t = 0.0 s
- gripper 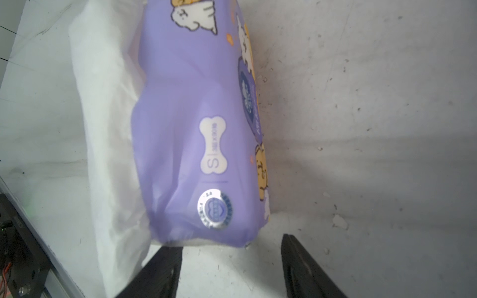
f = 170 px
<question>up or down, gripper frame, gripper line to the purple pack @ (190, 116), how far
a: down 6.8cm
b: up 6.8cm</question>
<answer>b</answer>
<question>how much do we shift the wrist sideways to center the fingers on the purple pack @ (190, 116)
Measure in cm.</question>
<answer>Left 1.8cm</answer>
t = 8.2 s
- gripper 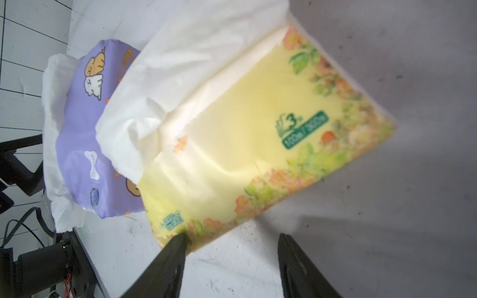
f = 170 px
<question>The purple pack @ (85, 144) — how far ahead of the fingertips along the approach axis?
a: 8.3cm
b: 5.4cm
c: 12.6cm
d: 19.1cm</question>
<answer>b</answer>
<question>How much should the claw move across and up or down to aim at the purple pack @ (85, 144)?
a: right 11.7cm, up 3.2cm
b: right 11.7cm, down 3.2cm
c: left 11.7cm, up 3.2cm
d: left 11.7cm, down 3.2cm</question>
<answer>c</answer>
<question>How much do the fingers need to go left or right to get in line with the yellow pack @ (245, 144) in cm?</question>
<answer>Right 0.5cm</answer>
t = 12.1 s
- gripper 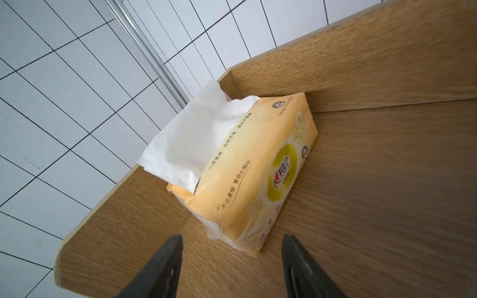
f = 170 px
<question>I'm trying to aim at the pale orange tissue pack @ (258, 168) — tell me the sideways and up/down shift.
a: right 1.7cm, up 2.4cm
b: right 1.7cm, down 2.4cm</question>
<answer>a</answer>
